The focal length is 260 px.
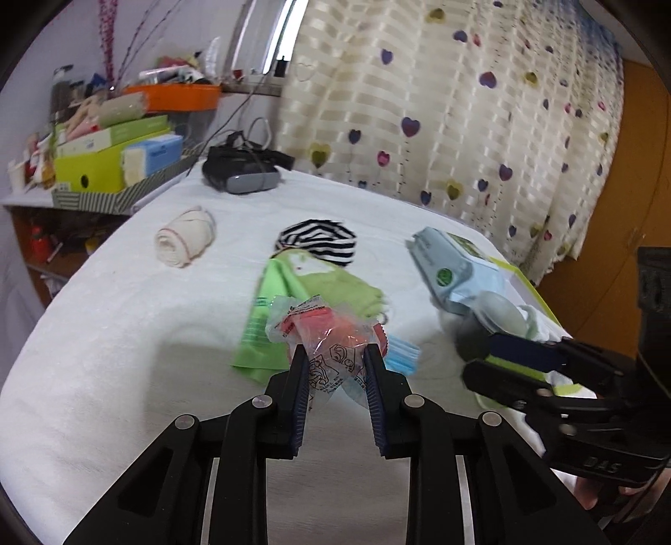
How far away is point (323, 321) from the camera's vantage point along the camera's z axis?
117 millimetres

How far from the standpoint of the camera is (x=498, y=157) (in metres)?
0.683

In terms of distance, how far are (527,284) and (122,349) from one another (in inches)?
23.31

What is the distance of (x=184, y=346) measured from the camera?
0.173 m

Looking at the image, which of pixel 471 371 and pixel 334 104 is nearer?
pixel 471 371

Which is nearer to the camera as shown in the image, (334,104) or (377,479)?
(377,479)

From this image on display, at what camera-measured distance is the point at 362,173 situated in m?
0.717

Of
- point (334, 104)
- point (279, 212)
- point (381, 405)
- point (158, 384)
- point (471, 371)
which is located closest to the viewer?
point (381, 405)

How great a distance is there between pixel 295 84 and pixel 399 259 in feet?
1.614

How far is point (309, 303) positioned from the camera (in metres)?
0.128

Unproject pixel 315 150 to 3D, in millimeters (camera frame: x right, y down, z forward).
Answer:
(-54, -371, 642)

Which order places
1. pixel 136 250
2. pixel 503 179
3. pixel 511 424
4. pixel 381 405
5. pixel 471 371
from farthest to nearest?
pixel 503 179 → pixel 136 250 → pixel 511 424 → pixel 471 371 → pixel 381 405

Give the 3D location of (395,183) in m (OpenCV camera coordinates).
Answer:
(0.198, -0.330, 0.783)

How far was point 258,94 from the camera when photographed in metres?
0.614

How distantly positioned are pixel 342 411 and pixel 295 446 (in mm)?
112

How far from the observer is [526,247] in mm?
907

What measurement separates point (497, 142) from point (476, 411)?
833mm

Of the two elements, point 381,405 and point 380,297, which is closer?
point 381,405

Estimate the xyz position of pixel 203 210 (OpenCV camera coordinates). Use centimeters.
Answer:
(-14.6, -8.2, 25.1)

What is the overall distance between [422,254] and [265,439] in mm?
345

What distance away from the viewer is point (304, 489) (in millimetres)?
119

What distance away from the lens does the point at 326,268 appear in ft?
0.756

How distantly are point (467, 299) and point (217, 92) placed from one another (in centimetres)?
80.4
